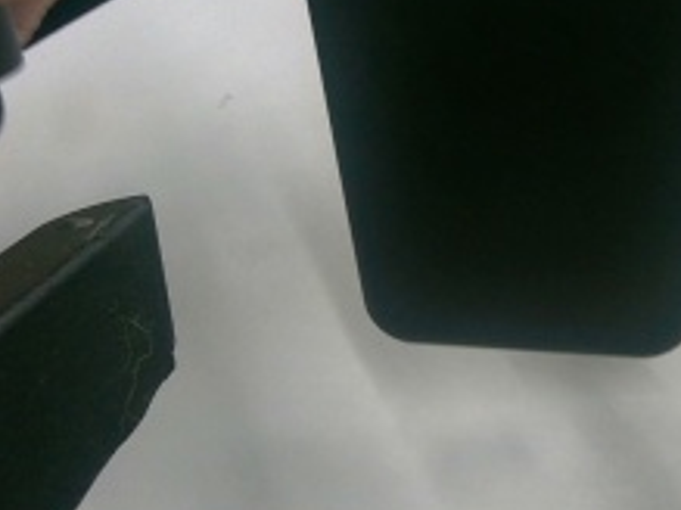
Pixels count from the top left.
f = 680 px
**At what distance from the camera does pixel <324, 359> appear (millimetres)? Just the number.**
224

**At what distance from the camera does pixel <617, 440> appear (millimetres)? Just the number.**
170

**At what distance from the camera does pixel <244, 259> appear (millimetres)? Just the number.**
265

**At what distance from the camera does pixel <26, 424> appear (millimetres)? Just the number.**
68

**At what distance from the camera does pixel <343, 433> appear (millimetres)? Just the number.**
206

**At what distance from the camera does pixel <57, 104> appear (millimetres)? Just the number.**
385

